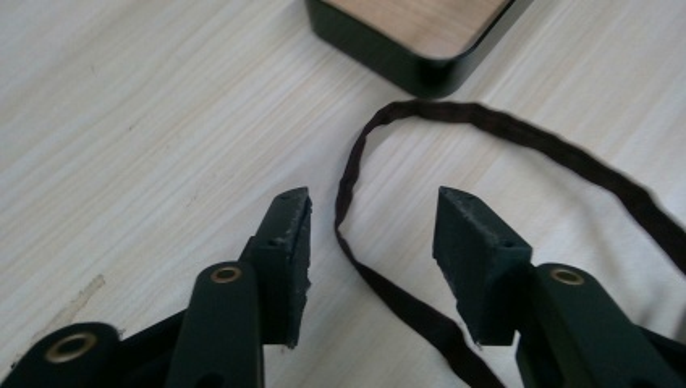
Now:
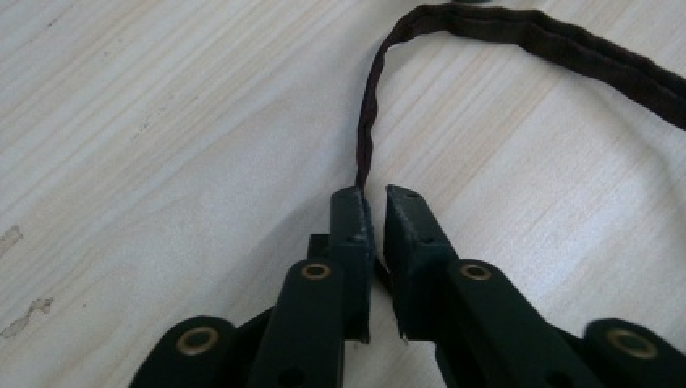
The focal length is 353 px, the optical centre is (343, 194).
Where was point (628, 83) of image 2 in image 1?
[553, 151]
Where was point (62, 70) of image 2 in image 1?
[137, 160]
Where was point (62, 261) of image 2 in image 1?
[132, 300]
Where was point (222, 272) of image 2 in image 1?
hidden
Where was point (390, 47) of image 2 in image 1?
[374, 129]
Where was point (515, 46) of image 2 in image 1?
[469, 124]
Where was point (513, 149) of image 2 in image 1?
hidden
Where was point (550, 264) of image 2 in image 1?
hidden
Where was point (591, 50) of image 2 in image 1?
[522, 129]
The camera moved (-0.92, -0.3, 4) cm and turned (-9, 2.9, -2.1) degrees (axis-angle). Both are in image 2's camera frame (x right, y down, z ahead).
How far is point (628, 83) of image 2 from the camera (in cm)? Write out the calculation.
Match in image 1: (553, 151)
Lens distortion: small
Without the rotation = (553, 151) rotated by (9, -2.9, 2.1) degrees = (538, 103)
Disparity in x = 538 − 628 = -90 px
Pixels from centre = 538 − 343 = 195 px
Depth = (focal length × move right − pixels from centre × move ahead) ÷ disparity = (353 × (-0.92) − 195 × 4) ÷ (-90) = (-324.76 − 780) ÷ (-90) = -1104.76 ÷ (-90) = 12.3 cm
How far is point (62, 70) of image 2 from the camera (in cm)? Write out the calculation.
Match in image 1: (137, 160)
Lens distortion: small
Without the rotation = (137, 160) rotated by (9, -2.9, 2.1) degrees = (108, 92)
Disparity in x = 108 − 62 = 46 px
Pixels from centre = 108 − 343 = -235 px
Depth = (focal length × move right − pixels from centre × move ahead) ÷ disparity = (353 × (-0.92) − (-235) × 4) ÷ 46 = (-324.76 − (-940)) ÷ 46 = 615.24 ÷ 46 = 13.4 cm
